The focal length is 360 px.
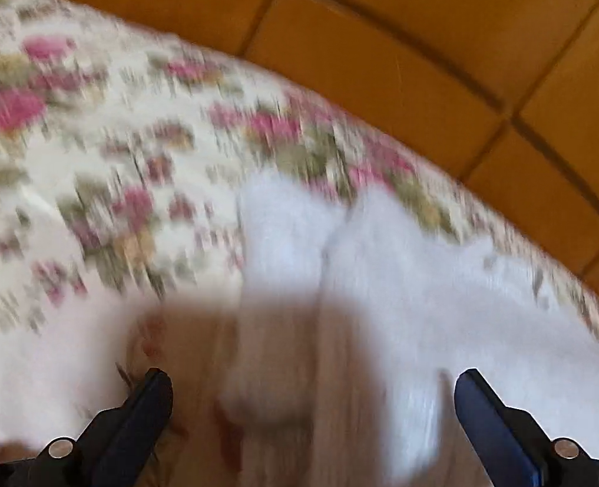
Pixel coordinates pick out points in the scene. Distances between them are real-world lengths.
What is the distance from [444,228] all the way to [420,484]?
0.260 m

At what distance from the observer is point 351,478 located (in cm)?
10.3

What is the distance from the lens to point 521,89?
1.452 ft

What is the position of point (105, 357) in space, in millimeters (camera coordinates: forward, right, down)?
(109, -68, 38)

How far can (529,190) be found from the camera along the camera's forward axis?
53.3 centimetres

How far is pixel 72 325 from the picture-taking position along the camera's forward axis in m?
0.110

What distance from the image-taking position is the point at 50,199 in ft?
0.469

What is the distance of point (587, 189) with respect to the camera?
504 mm

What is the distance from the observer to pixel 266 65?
49.4cm

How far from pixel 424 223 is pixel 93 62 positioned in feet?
1.083

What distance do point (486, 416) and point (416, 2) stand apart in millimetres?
510

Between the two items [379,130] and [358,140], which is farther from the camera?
[379,130]

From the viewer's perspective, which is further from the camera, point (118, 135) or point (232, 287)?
point (118, 135)

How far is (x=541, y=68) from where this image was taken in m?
0.414

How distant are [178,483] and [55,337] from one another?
2.54 inches

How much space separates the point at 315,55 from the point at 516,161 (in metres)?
0.357

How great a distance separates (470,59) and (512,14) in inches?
4.05

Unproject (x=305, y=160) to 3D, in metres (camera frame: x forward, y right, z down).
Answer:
(0.293, 0.005, -0.068)

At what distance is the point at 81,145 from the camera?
0.180 m

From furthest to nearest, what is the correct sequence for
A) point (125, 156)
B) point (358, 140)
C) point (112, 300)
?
point (358, 140) → point (125, 156) → point (112, 300)

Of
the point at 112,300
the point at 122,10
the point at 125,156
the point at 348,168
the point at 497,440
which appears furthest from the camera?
the point at 122,10

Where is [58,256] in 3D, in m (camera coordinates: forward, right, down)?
(0.126, -0.100, 0.003)

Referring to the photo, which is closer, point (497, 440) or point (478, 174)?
point (497, 440)
